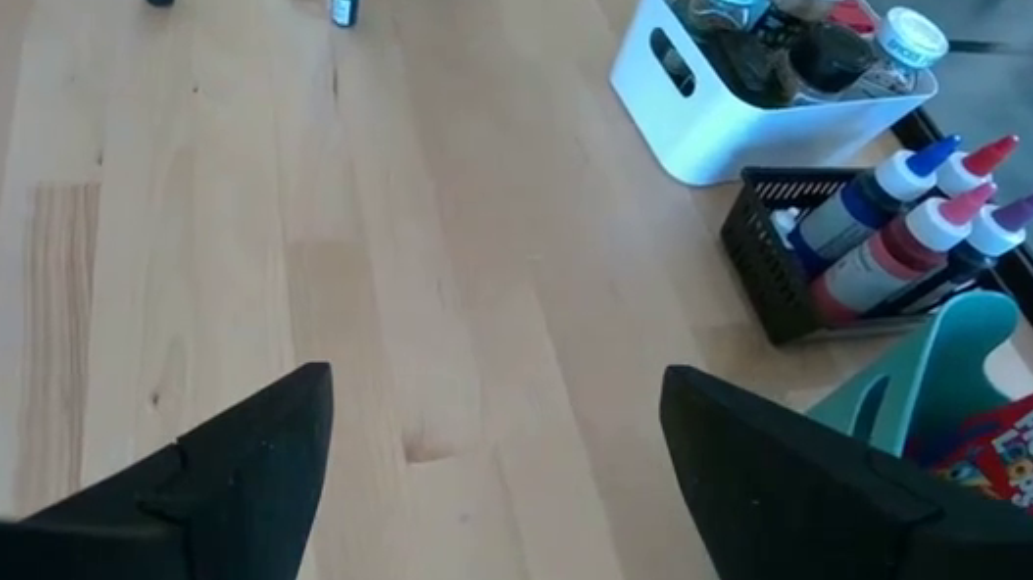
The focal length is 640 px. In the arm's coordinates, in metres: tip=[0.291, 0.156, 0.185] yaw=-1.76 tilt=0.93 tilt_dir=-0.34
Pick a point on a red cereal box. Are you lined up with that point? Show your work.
Red cereal box: pixel (1010, 457)
Spot straight below the gripper: (377, 567)
Offset right in the picture ≈ 0.268 m
Offset up in the picture ≈ 0.041 m
Picture right, in the arm's axes = (cos(yaw), sin(yaw)) = (cos(-1.76), sin(-1.76)) = (-0.188, -0.982)
Picture up, in the arm's axes = (-sin(yaw), cos(yaw)) = (0.982, -0.188)
Move = offset right · picture right + offset up · picture up = 0.268 · (-0.188, -0.982) + 0.041 · (0.982, -0.188) = (-0.010, -0.271) m
Goal = tip + move = (0.291, 0.156) + (-0.010, -0.271) = (0.281, -0.115) m
Distance to move = √((-0.010)² + (-0.271)²) = 0.271 m
Lined up (within 0.02 m)? 0.271 ≥ 0.02, so no
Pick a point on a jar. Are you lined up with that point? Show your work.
Jar: pixel (910, 42)
Spot straight below the gripper: (377, 567)
Offset right in the picture ≈ 0.312 m
Offset up in the picture ≈ 0.303 m
Picture right, in the arm's axes = (cos(yaw), sin(yaw)) = (cos(-1.76), sin(-1.76)) = (-0.188, -0.982)
Picture up, in the arm's axes = (-sin(yaw), cos(yaw)) = (0.982, -0.188)
Move = offset right · picture right + offset up · picture up = 0.312 · (-0.188, -0.982) + 0.303 · (0.982, -0.188) = (0.239, -0.363) m
Goal = tip + move = (0.291, 0.156) + (0.239, -0.363) = (0.530, -0.207) m
Distance to move = √(0.239² + (-0.363)²) = 0.435 m
Lined up (within 0.02 m)? 0.435 ≥ 0.02, so no
